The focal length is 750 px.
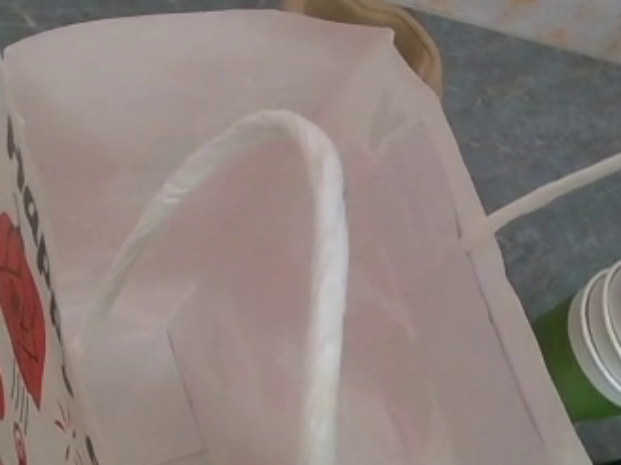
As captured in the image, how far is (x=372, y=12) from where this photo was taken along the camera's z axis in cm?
46.5

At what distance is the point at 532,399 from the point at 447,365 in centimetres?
3.3

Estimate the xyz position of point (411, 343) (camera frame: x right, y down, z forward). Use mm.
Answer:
(32, 35, 234)

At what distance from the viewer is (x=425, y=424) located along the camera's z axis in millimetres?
229

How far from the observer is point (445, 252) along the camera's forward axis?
0.220 metres

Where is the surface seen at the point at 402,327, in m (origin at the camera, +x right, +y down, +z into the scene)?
(0.029, 0.031, 0.238)

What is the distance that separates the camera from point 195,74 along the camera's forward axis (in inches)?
8.21

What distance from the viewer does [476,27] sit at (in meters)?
0.694

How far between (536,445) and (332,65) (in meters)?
0.123

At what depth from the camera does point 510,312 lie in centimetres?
20.3

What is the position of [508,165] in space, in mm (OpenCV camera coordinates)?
(164, -55, 627)

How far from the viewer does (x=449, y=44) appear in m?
0.666

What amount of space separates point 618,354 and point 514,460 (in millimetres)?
235

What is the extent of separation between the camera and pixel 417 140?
22.6 centimetres

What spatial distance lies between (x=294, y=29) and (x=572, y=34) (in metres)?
0.619

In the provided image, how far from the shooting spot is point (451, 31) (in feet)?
2.217

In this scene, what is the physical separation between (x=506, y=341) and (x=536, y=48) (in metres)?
0.581

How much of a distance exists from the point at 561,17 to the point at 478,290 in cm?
60.7
